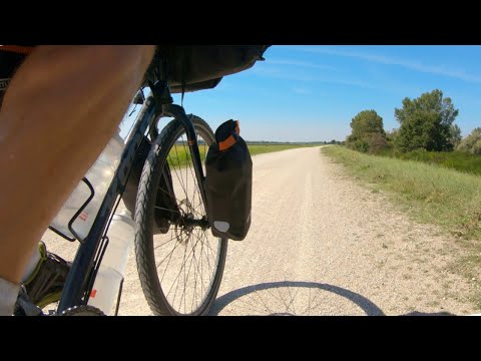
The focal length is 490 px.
1. i need the depth for the bicycle
Tell me briefly.
176.4 centimetres.
2. i need the depth for the bicycle frame tube at (x=115, y=189)
Tell me briefly.
123.4 centimetres.
3. i need the depth for the surface at (x=46, y=86)
Tell me briefly.
87.5 centimetres.
